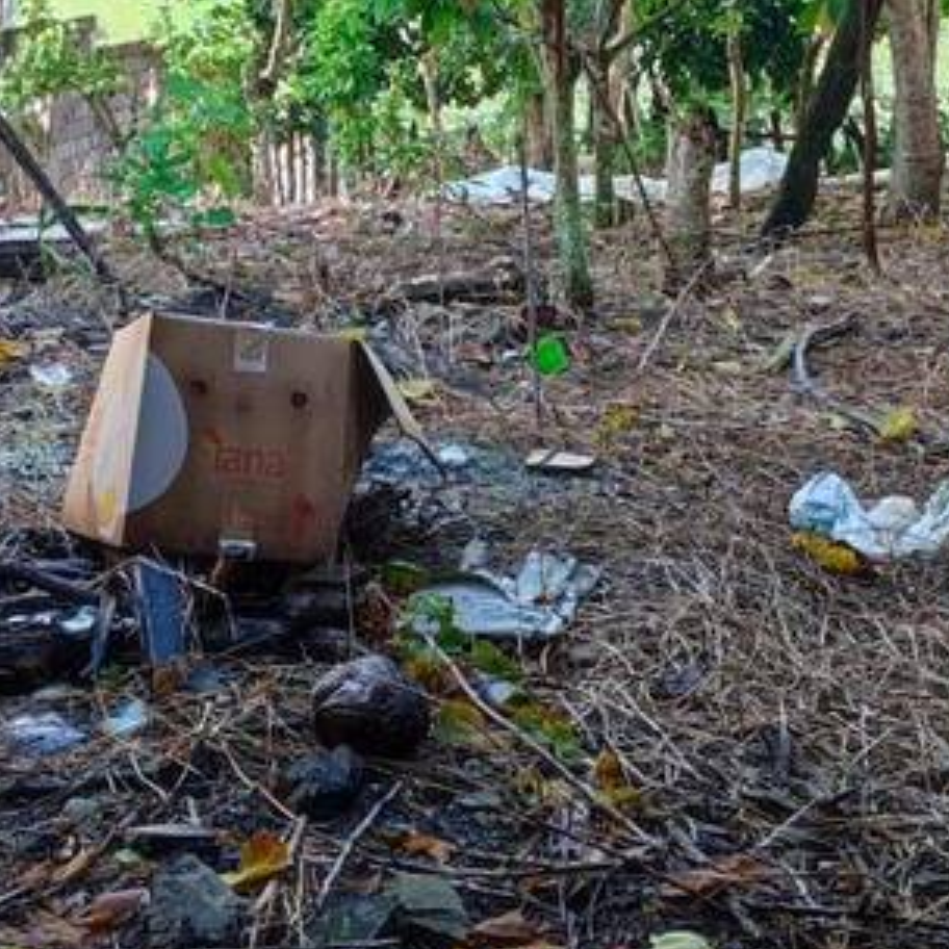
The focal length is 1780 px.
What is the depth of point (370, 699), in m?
2.168
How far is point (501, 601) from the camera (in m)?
2.710
